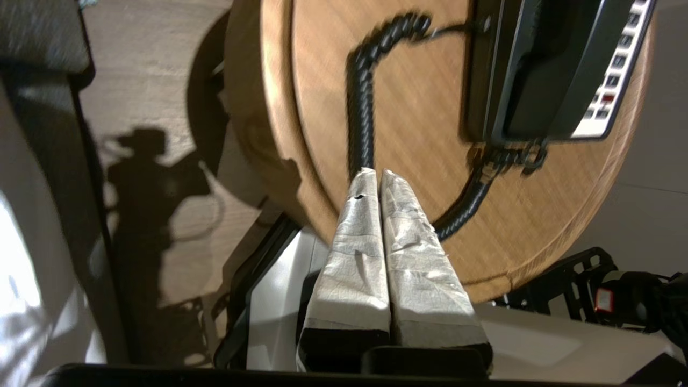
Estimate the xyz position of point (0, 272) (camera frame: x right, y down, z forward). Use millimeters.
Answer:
(-179, 38, 181)

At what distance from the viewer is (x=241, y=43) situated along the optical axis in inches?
8.39

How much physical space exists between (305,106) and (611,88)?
0.250 metres

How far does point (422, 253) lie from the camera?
0.091 metres

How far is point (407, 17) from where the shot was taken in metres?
0.224

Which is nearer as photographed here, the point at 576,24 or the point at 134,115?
the point at 576,24

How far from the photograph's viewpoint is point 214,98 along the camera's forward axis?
28.51 inches

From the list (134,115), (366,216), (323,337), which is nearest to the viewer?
(323,337)

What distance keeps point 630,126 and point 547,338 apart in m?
0.244

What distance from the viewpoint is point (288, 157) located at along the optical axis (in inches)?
8.53

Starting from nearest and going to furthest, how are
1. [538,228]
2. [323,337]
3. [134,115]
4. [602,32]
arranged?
[323,337]
[602,32]
[538,228]
[134,115]

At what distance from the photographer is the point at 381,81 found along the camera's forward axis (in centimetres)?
23.8

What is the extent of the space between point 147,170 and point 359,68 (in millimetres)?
636

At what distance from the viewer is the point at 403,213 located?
0.347ft

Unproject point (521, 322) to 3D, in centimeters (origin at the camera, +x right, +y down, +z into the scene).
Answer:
(20.7, 14.8, 41.9)

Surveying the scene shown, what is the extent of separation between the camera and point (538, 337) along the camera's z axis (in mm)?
388

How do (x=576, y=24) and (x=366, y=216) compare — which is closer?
(x=366, y=216)

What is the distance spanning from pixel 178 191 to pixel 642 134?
1.064 m

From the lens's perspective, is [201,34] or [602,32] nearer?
[602,32]

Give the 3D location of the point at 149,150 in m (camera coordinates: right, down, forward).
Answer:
(-0.394, -0.095, 0.696)

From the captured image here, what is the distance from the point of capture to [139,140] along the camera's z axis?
68.4 centimetres

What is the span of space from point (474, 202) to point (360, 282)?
22.3cm

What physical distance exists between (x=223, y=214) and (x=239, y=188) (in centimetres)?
6.9
